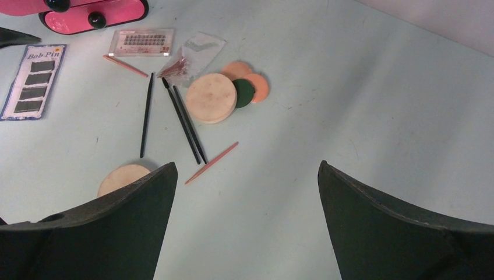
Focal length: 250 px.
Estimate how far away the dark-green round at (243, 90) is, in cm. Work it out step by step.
Physical span ≈ 4.7 cm
Edges: (242, 79), (246, 105)
Apparent span = √((246 − 242)² + (105 − 79)²) = 26 px
Depth = focal length × physical span ÷ apparent span = 250 × 4.7 ÷ 26 = 45.2 cm
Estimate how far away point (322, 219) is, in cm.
36.6
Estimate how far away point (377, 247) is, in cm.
8.2
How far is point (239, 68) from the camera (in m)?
0.457
